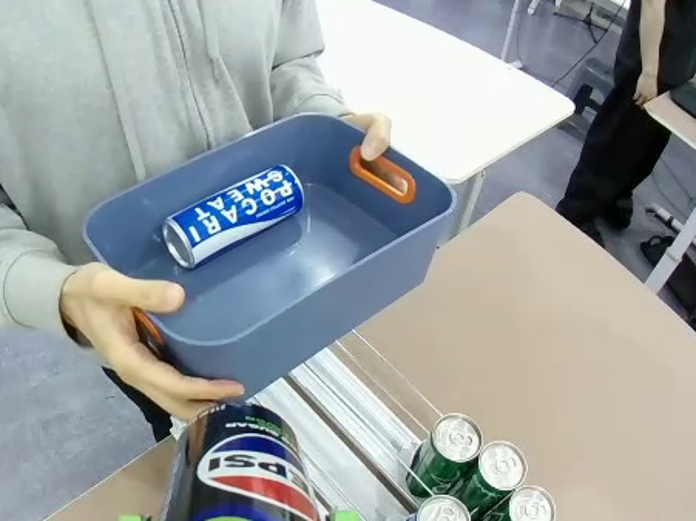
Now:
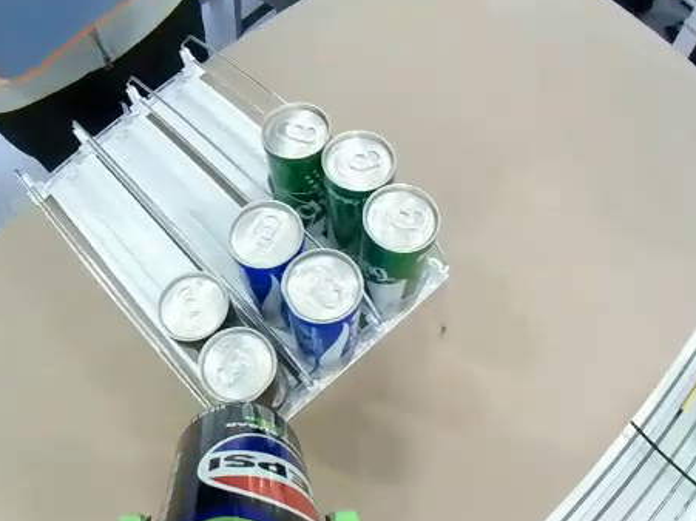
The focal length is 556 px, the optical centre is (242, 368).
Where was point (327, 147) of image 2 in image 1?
[482, 451]
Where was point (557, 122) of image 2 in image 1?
[597, 398]
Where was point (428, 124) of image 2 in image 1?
[507, 403]
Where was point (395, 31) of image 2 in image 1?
[479, 313]
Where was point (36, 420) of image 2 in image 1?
out of view
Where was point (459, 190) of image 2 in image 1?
[530, 461]
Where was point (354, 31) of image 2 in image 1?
[447, 311]
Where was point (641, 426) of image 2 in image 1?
out of view
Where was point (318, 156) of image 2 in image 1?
[473, 457]
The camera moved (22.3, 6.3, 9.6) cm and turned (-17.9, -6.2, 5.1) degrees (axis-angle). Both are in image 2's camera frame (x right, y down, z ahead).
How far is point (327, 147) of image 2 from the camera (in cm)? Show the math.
In image 1: (482, 451)
Lens distortion: too large to triangulate
Estimated depth ≈ 37.2 cm
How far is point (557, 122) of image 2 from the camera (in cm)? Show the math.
In image 1: (597, 398)
Lens distortion: too large to triangulate
Estimated depth ≈ 49.7 cm
